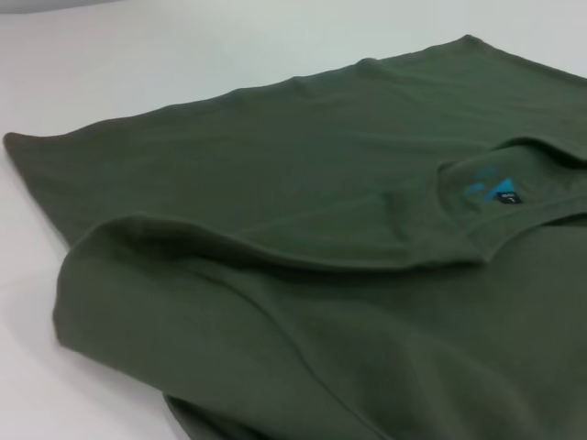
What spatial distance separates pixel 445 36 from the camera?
682 millimetres

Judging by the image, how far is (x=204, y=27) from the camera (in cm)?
71.3

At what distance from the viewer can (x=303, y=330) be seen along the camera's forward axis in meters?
0.279

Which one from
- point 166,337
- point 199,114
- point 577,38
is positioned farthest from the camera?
point 577,38

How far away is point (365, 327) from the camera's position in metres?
0.283

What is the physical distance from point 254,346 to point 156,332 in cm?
4.8

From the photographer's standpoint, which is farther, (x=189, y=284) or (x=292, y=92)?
(x=292, y=92)

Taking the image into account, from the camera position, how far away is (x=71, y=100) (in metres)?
0.517

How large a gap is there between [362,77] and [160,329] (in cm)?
38.3

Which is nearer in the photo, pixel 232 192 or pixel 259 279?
pixel 259 279

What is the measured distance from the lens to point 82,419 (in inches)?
9.51

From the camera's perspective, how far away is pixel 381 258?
32.8 centimetres

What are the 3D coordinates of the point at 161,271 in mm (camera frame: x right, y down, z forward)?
(-68, 26, 304)

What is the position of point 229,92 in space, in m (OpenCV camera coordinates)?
(-0.055, -0.126, 0.536)

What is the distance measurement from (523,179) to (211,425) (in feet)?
0.924

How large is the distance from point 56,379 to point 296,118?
0.303m

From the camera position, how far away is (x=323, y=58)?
24.28 inches

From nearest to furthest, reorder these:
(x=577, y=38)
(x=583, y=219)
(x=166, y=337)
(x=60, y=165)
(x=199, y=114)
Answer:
(x=166, y=337) → (x=583, y=219) → (x=60, y=165) → (x=199, y=114) → (x=577, y=38)

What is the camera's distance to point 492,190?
38.9 cm

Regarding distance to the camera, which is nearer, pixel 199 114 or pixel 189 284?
pixel 189 284

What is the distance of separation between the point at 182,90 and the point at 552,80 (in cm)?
36.2

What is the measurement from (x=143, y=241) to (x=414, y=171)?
0.680 ft

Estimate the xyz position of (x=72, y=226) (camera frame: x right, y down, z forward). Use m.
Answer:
(-0.135, 0.002, 0.354)
